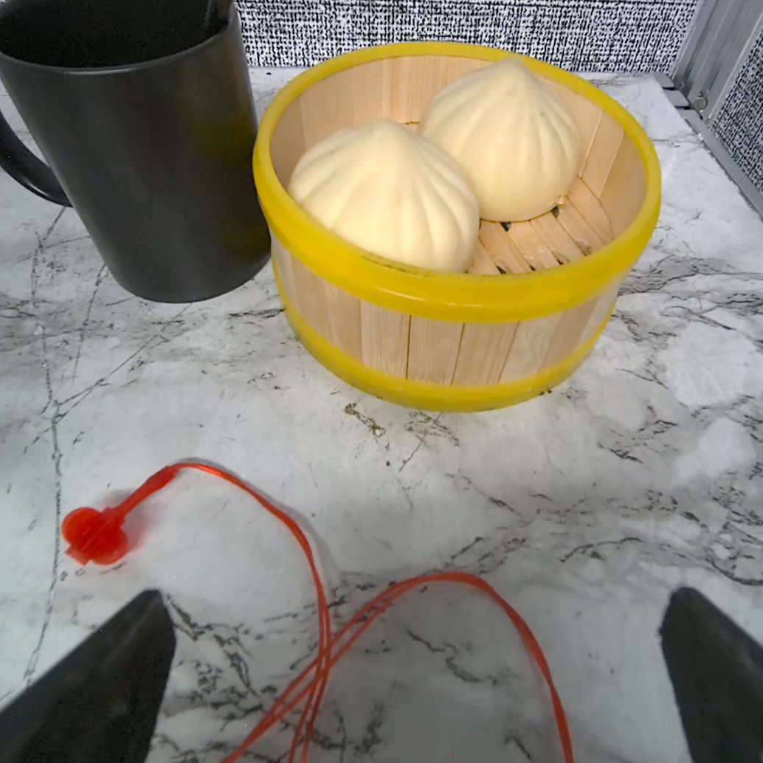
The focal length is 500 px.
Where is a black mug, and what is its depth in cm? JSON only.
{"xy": [133, 99], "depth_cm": 16.0}
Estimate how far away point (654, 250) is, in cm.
26.9
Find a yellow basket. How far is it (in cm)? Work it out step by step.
Location: (443, 342)
Opposite edges: (270, 226), (654, 226)
Size in pixels = 654 − 270 = 384 px
Actual size ≈ 13.6 cm
Distance = focal length × actual size / size in pixels = 500 × 13.6 / 384 = 17.7 cm
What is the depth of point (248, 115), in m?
0.197
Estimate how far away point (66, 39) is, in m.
0.193
